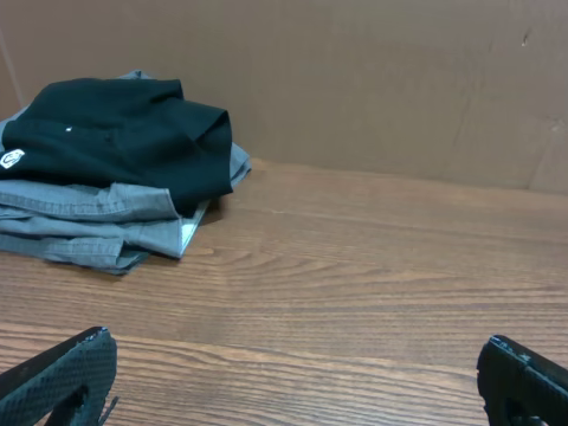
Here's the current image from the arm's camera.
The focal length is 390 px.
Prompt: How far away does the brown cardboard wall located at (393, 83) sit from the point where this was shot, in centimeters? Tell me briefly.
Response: The brown cardboard wall located at (393, 83) sits 54.0 cm from the camera.

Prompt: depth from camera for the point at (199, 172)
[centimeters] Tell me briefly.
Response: In camera coordinates, the point at (199, 172) has a depth of 41.1 cm.

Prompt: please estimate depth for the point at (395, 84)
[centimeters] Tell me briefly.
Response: The distance from the camera to the point at (395, 84) is 54.1 cm.

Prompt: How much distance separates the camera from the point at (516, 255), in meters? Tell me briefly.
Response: The depth of the point at (516, 255) is 0.443 m.

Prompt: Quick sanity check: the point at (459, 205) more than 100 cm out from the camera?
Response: no

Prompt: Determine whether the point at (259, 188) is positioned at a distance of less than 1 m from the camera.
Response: yes

